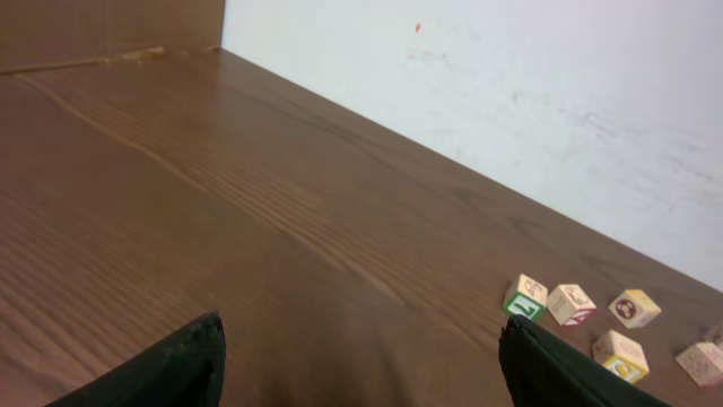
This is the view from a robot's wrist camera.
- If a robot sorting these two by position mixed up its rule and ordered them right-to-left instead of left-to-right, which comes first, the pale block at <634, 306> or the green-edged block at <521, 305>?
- The pale block.
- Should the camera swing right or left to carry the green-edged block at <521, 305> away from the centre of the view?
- Left.
